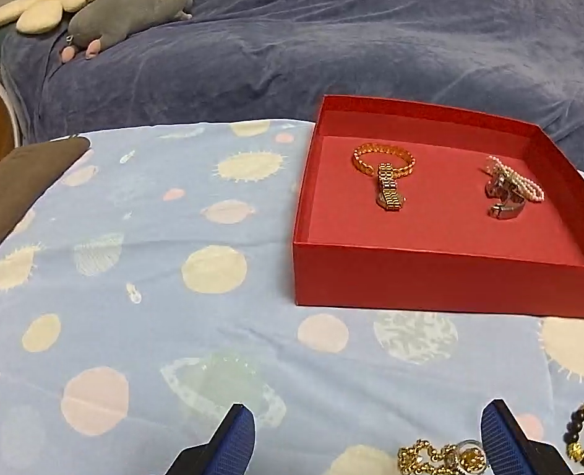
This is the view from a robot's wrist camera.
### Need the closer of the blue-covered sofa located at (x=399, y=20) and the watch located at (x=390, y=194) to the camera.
Looking at the blue-covered sofa located at (x=399, y=20) and the watch located at (x=390, y=194), what sits nearer the lens is the watch.

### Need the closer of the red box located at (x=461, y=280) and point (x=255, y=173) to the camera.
Looking at the red box located at (x=461, y=280) and point (x=255, y=173), what sits nearer the lens is the red box located at (x=461, y=280).

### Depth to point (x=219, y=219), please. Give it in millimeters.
Along the camera's viewing axis, point (x=219, y=219) is 296 mm out.

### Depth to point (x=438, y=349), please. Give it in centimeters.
The range from the camera to point (x=438, y=349) is 20 cm.

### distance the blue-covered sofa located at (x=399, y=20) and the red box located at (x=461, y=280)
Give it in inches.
The estimated distance from the red box located at (x=461, y=280) to the blue-covered sofa located at (x=399, y=20) is 40 in.

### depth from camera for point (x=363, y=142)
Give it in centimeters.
The estimated depth of point (x=363, y=142) from the camera is 39 cm.

